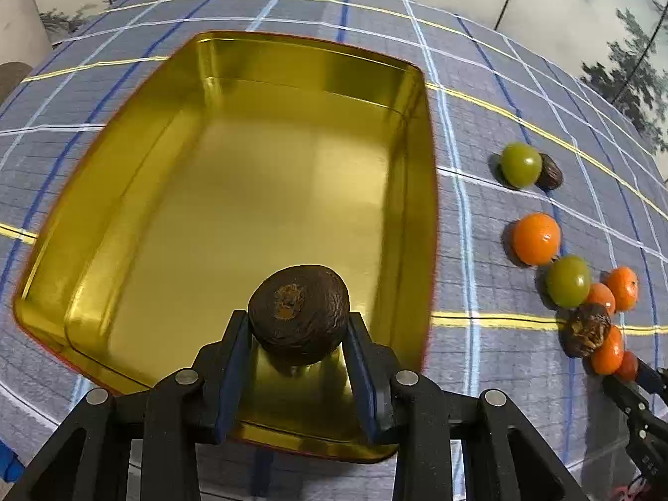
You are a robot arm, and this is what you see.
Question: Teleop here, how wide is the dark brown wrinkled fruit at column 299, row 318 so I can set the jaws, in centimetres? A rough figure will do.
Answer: 4 cm

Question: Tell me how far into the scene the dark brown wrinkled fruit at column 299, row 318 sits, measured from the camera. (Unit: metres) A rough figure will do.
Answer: 0.10 m

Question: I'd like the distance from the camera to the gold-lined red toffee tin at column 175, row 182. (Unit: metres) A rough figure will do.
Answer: 0.18 m

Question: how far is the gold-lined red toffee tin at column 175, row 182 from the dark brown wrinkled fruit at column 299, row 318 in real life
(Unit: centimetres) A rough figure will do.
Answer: 13 cm

